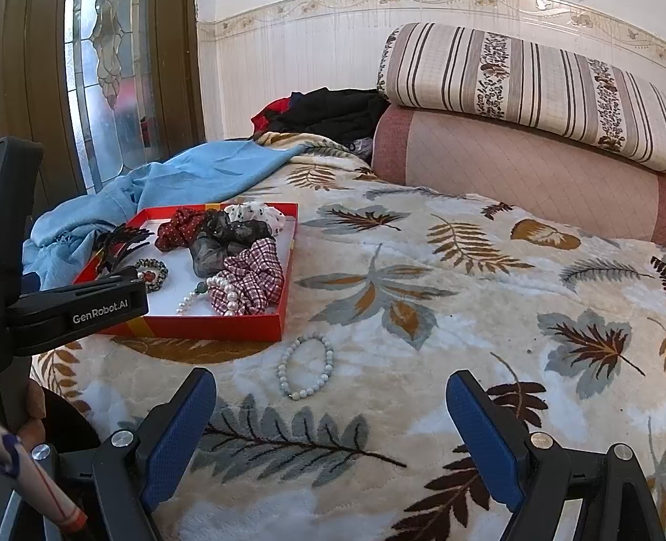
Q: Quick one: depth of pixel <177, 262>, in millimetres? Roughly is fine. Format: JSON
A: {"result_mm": 375}
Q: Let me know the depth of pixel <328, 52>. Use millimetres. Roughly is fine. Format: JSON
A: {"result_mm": 929}
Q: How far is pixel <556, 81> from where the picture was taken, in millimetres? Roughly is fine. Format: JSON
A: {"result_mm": 486}
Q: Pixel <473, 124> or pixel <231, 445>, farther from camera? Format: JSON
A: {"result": "pixel <473, 124>"}
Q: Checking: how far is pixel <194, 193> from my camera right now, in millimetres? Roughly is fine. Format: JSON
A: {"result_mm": 582}
